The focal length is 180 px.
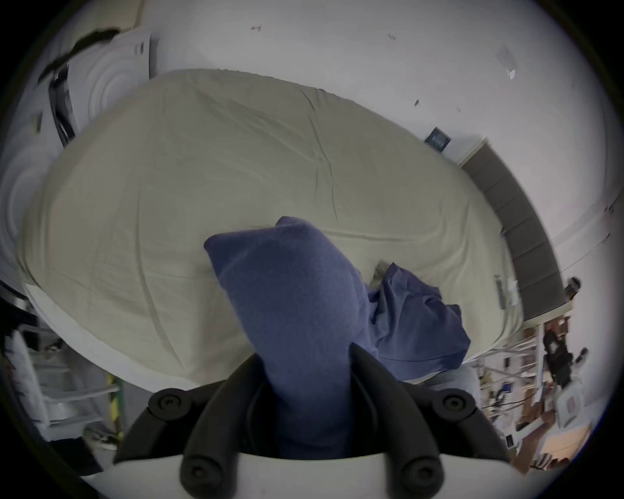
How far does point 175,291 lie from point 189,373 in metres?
0.108

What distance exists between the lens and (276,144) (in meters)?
0.351

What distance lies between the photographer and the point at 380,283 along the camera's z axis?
0.281 m

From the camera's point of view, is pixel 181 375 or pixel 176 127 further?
pixel 176 127

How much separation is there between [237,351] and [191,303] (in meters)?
0.085

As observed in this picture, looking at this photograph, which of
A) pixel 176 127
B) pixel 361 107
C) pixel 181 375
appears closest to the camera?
pixel 181 375

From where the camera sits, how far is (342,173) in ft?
1.208

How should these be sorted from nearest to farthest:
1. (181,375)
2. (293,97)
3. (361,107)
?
(181,375) → (293,97) → (361,107)

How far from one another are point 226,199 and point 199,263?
0.112m

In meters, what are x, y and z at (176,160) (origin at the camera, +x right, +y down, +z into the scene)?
(-0.266, -0.175, 0.269)

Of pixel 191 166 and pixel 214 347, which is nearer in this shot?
pixel 214 347

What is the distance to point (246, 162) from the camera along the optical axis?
1.013ft

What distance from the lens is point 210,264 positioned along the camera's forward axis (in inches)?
8.86

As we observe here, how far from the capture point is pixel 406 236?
1.144 ft

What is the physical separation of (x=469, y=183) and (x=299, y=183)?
92.9 centimetres

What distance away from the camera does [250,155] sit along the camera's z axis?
12.58 inches

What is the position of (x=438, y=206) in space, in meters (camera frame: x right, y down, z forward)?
(0.374, -0.129, 0.454)

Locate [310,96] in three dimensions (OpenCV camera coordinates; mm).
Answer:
(-6, -583, 544)

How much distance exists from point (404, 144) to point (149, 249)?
819 mm

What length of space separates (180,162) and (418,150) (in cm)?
80.2

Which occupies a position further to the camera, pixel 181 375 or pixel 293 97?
pixel 293 97

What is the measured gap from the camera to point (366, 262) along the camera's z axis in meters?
0.295

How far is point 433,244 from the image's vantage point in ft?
1.221
